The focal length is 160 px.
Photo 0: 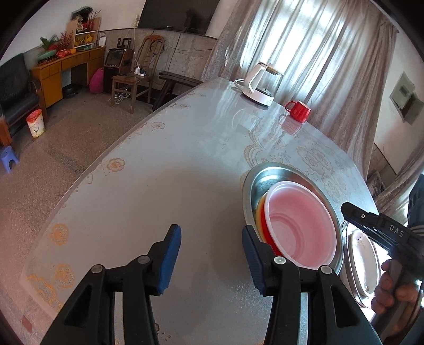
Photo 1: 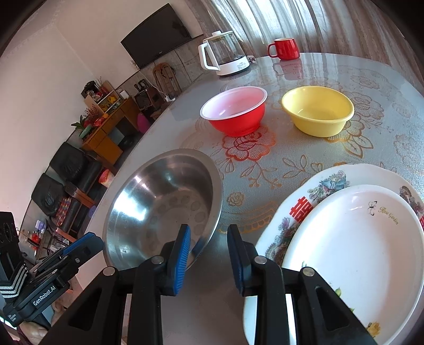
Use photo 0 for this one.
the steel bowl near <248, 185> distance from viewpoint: 17 centimeters
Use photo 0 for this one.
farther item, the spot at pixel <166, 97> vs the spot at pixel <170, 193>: The spot at pixel <166, 97>
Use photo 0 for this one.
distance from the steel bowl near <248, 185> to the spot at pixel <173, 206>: 9 centimeters
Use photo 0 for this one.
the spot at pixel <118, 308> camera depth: 10 centimeters
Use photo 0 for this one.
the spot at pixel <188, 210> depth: 19 centimeters
